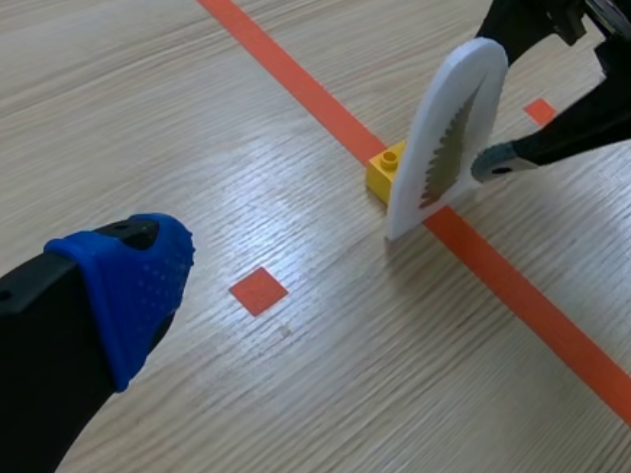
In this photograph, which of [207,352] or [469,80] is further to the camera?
[207,352]

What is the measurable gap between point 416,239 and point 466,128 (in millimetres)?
65

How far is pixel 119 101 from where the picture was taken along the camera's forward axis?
0.335 meters

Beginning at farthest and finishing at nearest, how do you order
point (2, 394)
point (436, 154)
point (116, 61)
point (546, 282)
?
point (116, 61) → point (546, 282) → point (436, 154) → point (2, 394)

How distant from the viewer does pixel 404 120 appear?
1.110 ft

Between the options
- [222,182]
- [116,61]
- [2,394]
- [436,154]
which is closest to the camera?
[2,394]

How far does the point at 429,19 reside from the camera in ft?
1.294

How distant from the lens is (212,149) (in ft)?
1.045

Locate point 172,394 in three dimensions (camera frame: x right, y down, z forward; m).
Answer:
(-0.058, 0.065, 0.245)

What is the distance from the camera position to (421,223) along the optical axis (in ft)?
0.972

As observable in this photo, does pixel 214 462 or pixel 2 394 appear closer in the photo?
pixel 2 394

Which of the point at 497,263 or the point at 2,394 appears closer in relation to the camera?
the point at 2,394

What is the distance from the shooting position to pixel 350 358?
10.05 inches

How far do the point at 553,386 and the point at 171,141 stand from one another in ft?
0.765

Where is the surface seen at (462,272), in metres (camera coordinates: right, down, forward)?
(0.074, 0.018, 0.281)

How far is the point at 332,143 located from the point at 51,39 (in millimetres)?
189

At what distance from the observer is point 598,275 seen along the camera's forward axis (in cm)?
28.3

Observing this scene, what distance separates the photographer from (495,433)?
239 millimetres

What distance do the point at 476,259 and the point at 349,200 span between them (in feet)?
0.241

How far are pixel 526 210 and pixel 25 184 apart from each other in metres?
0.262

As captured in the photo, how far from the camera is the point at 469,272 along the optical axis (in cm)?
28.1

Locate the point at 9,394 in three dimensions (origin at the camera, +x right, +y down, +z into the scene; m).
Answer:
(-0.037, 0.019, 0.074)

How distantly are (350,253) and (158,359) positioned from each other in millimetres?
101
